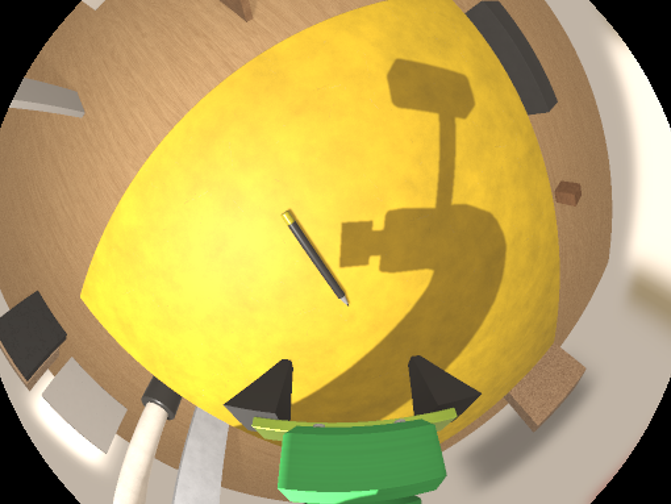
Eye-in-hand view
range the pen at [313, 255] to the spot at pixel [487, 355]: 50.3 cm
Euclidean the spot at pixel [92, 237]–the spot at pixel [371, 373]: 161.9 cm
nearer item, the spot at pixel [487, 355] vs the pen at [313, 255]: The pen at [313, 255]
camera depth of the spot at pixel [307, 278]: 27.8 cm
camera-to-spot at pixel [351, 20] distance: 18.1 cm
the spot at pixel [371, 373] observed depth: 35.3 cm
